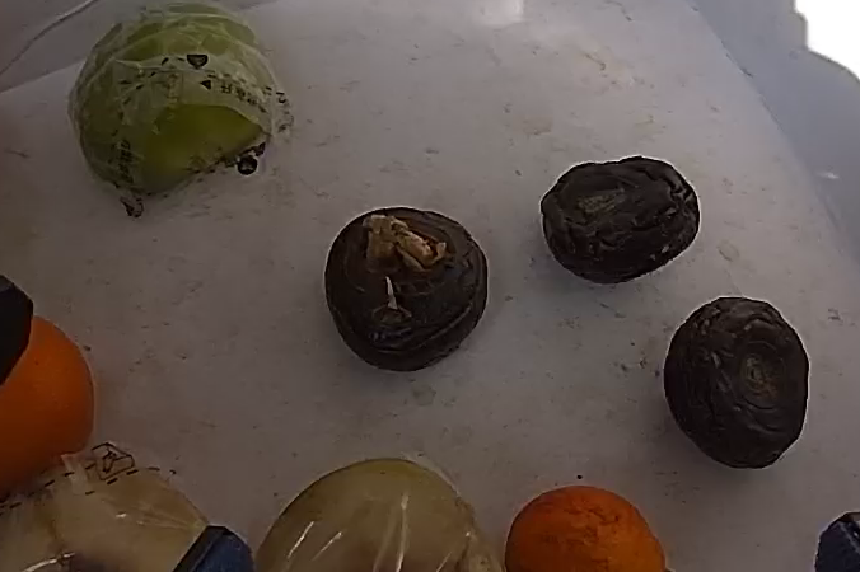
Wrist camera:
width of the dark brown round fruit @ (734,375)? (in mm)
I'd put it at 39mm.

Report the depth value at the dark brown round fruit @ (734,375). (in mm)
Approximately 177mm.

